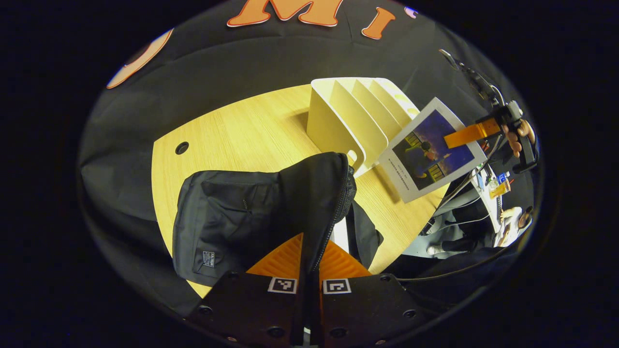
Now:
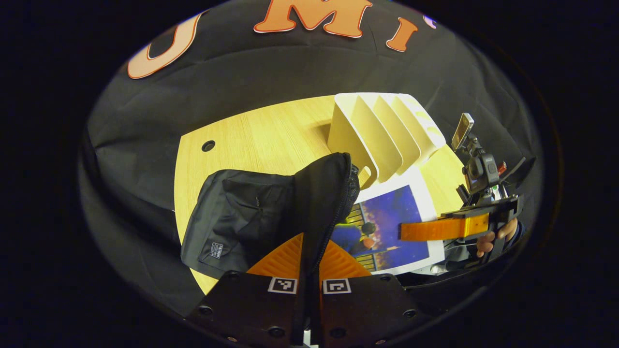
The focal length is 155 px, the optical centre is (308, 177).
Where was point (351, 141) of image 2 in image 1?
[333, 126]
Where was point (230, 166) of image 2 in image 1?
[207, 167]
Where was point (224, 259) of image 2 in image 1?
[218, 267]
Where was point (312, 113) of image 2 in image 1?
[288, 103]
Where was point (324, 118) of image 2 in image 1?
[301, 106]
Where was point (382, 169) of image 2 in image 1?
[368, 153]
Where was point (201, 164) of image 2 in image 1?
[176, 168]
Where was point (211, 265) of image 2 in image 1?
[207, 274]
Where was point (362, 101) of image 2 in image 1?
[340, 85]
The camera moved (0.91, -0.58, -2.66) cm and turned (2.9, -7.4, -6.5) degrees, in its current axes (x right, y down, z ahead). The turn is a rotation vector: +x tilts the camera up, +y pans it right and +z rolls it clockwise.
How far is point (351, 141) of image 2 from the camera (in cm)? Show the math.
Same point in image 1: (333, 126)
Lens distortion: too large to triangulate
Depth by eye ≈ 34.8 cm
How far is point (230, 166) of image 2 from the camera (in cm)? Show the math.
Same point in image 1: (207, 167)
Lens distortion: too large to triangulate
Depth by eye ≈ 44.5 cm
